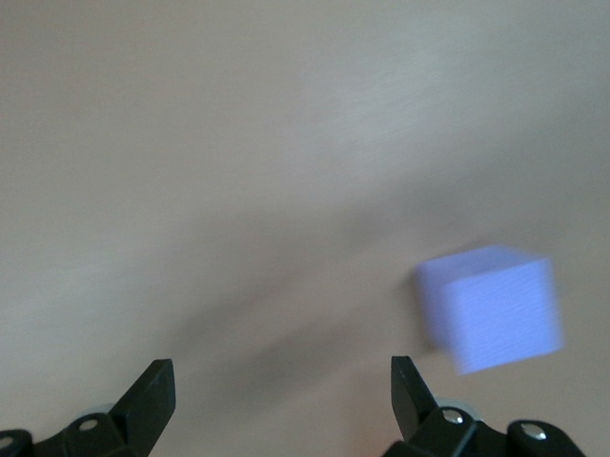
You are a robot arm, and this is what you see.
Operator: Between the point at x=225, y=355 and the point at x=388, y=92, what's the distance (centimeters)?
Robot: 23.4 centimeters.
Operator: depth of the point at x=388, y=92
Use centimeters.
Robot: 26.5 centimeters.
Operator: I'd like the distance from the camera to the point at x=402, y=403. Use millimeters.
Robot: 130 millimeters.
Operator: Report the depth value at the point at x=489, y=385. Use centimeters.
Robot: 29.3 centimeters.
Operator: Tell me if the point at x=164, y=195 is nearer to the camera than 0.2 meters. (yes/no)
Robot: No.
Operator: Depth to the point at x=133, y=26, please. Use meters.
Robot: 0.259 meters.
